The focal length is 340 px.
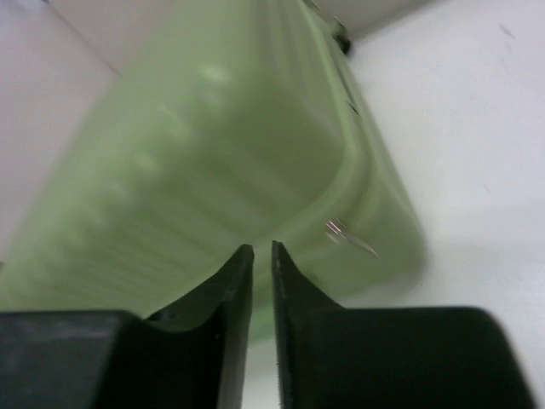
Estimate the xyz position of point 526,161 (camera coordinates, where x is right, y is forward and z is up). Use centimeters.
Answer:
(21.7, 28.8, 3.5)

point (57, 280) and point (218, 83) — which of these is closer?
point (218, 83)

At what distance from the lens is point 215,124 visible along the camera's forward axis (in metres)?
0.181

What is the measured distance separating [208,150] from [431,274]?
0.224m

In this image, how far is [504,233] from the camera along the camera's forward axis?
0.272 metres

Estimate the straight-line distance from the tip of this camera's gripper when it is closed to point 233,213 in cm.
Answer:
7.7

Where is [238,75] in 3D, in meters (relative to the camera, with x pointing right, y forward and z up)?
(-0.018, 0.173, 0.065)

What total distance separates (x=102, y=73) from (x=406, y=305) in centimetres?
90.6

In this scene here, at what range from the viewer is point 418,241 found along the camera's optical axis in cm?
27.8

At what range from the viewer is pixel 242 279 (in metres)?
0.105

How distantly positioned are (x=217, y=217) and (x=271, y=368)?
216 mm

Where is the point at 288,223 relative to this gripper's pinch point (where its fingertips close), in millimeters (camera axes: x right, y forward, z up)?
(15, 78, 6)

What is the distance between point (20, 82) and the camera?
73.8 cm

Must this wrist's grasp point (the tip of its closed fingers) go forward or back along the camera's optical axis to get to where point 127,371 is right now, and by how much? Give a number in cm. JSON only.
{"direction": "back", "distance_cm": 11.4}

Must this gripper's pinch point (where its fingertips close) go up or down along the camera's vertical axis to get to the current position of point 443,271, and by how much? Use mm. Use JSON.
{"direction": "down", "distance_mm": 40}

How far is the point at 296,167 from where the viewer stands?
0.201 m

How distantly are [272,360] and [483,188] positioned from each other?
0.882ft

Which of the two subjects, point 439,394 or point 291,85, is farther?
point 291,85

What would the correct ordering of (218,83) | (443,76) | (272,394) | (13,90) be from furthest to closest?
(13,90)
(443,76)
(272,394)
(218,83)

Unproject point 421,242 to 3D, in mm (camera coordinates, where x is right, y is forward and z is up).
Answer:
(138, 315, -37)

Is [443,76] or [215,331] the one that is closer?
[215,331]

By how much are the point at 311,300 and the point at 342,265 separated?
0.185 meters

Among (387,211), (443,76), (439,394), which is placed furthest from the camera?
(443,76)

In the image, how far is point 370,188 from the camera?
22.4 cm

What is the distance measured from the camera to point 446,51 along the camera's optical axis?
421 millimetres

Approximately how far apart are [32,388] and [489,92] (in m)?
0.423

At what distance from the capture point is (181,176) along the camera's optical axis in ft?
0.666
